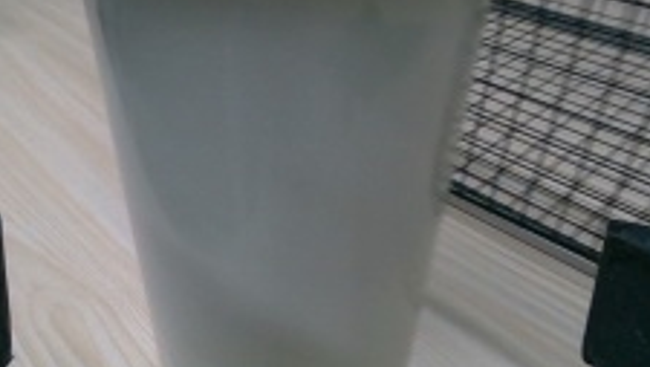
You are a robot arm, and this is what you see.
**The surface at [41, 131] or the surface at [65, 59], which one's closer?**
the surface at [41, 131]

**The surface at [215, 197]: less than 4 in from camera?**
nope

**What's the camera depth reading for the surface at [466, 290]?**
9.2 in

